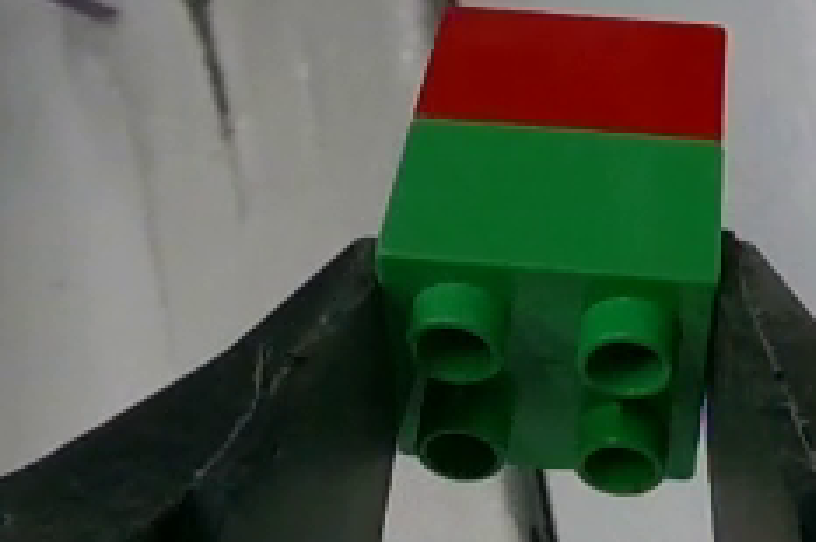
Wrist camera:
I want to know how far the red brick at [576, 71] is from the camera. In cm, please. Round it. About 14 cm
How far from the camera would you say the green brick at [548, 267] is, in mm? About 124 mm
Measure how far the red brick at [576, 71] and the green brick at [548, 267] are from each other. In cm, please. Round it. About 3 cm
